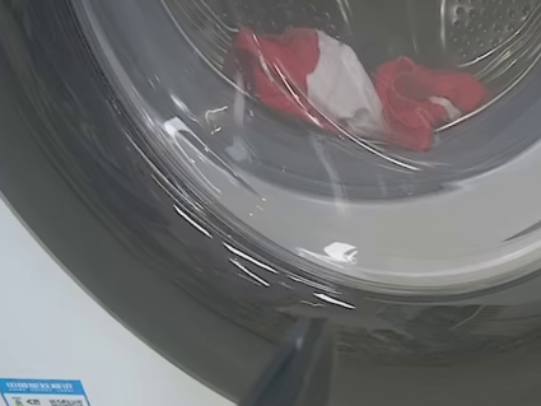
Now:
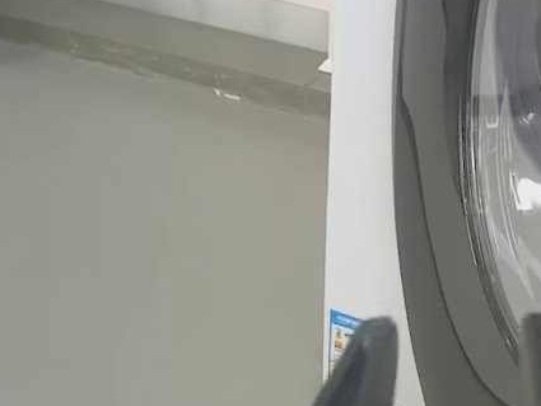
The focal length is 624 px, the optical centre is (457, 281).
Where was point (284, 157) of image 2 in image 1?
out of view
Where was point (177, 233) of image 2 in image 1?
out of view
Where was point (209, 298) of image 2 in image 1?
out of view
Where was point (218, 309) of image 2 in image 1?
out of view
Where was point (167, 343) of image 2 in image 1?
out of view
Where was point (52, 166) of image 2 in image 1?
out of view
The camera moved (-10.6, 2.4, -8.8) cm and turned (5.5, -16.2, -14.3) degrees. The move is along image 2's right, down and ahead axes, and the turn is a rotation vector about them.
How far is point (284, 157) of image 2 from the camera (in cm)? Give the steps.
Match in image 1: out of view, so can't triangulate
Estimated depth ≈ 128.4 cm
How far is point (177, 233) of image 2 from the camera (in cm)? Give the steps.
Match in image 1: out of view, so can't triangulate
Estimated depth ≈ 100.3 cm
